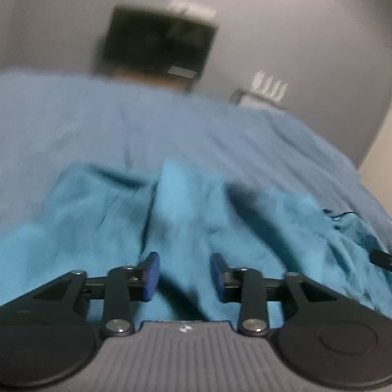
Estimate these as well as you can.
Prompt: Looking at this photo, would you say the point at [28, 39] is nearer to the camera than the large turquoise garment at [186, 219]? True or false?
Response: false

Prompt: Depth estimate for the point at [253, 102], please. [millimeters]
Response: 2029 mm

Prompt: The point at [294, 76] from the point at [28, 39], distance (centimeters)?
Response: 268.7 cm

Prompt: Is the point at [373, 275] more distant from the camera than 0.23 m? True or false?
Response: true

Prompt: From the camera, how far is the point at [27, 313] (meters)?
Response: 0.052 m

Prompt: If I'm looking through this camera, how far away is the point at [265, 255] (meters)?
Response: 0.279 m

